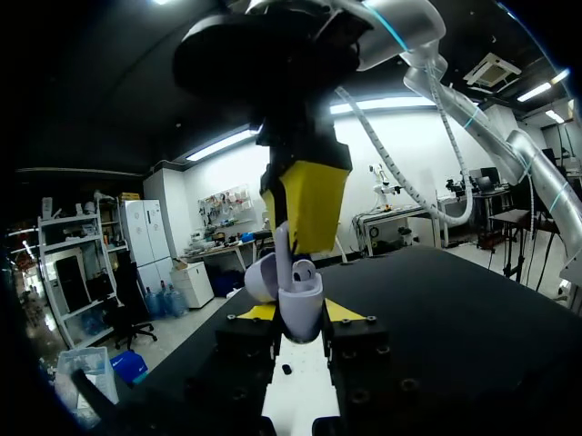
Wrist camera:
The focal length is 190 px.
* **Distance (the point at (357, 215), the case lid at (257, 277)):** 2.8 meters
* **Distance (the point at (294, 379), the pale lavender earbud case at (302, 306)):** 0.2 meters
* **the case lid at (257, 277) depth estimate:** 0.1 meters
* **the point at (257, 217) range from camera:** 3.2 meters
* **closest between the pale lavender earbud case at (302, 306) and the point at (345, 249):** The pale lavender earbud case at (302, 306)
